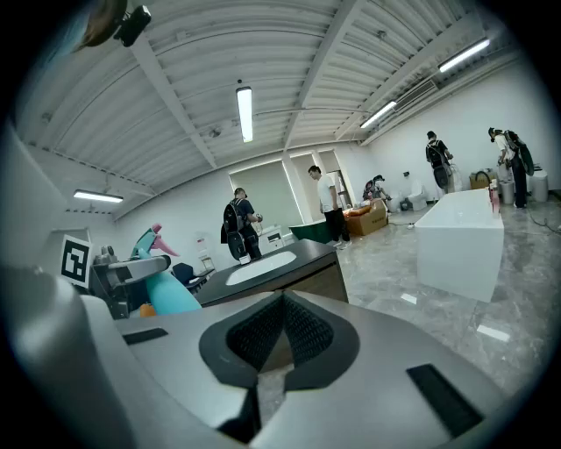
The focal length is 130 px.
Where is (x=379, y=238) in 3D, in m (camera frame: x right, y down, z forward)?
(1.941, 0.275, 2.249)

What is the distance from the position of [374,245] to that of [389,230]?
0.77 m

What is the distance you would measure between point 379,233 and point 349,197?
6.828 feet

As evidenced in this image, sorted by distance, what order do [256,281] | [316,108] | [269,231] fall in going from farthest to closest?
[269,231] → [316,108] → [256,281]

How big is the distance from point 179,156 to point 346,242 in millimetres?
4062

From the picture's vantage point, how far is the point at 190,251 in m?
3.11

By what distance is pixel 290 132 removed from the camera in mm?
2723

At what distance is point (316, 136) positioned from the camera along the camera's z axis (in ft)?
11.66

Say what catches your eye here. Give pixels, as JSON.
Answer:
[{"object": "bottle", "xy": [162, 286]}]

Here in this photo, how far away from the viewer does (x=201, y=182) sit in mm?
3191

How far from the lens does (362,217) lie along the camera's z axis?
2.62m

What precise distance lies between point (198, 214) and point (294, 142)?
10.876 feet

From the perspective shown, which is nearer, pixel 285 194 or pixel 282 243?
pixel 282 243

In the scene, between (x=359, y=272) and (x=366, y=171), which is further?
(x=366, y=171)

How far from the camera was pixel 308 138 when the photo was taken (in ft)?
11.54

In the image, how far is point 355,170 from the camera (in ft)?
13.37

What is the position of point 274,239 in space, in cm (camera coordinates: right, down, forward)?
(-15.7, 37.4, 311.3)

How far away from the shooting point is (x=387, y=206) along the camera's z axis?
352.5cm
